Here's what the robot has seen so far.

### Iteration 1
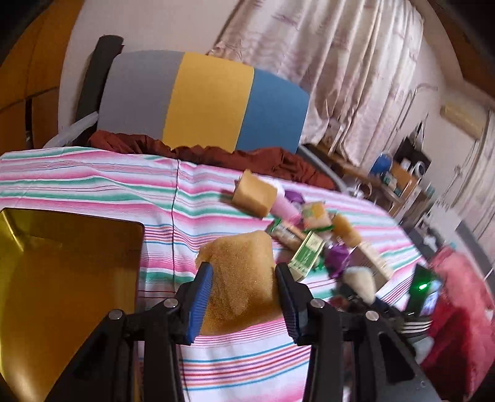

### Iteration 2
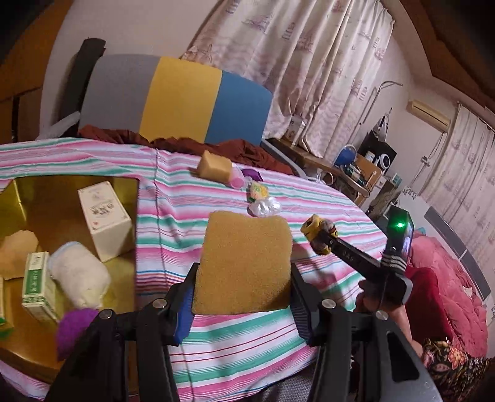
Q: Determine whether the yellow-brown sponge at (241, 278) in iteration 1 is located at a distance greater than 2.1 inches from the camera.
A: Yes.
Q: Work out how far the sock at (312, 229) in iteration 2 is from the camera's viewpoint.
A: Roughly 12.8 inches.

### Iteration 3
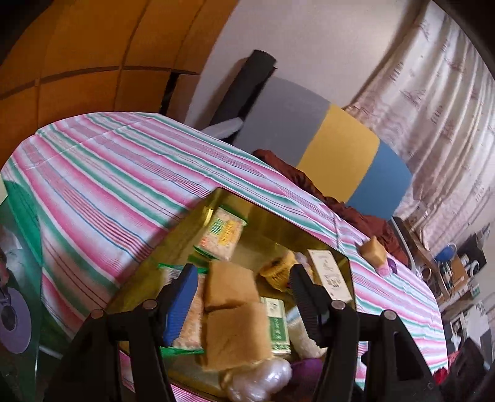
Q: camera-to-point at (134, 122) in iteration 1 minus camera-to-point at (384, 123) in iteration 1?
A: Roughly -18.1 inches.
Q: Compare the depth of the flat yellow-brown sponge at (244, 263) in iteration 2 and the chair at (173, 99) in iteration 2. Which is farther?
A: The chair.

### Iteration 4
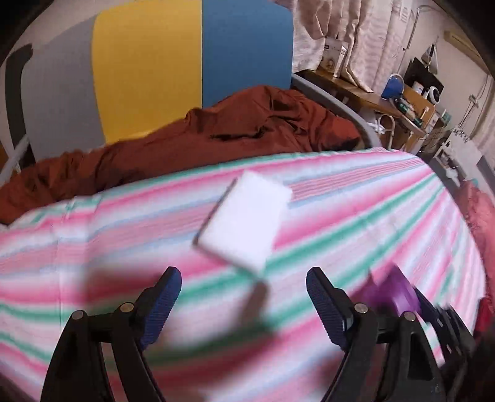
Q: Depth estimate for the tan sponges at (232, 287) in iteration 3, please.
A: Roughly 7.9 inches.
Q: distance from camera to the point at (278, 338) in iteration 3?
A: Roughly 6.7 inches.
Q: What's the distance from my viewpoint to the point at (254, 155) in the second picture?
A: Roughly 32.4 inches.
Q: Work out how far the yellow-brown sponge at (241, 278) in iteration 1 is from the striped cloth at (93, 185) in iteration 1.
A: Roughly 12.6 inches.
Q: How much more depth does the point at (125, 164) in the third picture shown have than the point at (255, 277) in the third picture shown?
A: Roughly 2.4 inches.
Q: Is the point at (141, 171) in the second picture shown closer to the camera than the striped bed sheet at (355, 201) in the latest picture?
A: No.
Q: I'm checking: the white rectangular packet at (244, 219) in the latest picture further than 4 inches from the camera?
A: Yes.
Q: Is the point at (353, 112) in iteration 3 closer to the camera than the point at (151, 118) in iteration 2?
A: No.
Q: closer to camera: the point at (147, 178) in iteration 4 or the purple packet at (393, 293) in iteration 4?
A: The purple packet at (393, 293) in iteration 4.
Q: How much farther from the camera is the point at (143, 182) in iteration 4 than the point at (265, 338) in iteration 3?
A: 2.0 inches.
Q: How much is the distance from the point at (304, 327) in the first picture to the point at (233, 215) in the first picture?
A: Roughly 10.7 inches.
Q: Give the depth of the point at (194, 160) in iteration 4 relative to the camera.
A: Roughly 8.8 inches.
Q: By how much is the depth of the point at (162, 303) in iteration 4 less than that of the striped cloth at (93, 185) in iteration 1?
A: 7.0 inches.
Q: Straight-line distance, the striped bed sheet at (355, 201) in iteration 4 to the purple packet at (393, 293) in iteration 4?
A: Roughly 5.4 inches.
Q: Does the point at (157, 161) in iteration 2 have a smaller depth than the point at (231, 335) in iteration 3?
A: No.
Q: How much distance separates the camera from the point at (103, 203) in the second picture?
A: Roughly 7.4 inches.
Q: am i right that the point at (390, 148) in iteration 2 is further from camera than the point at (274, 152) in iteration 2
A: Yes.
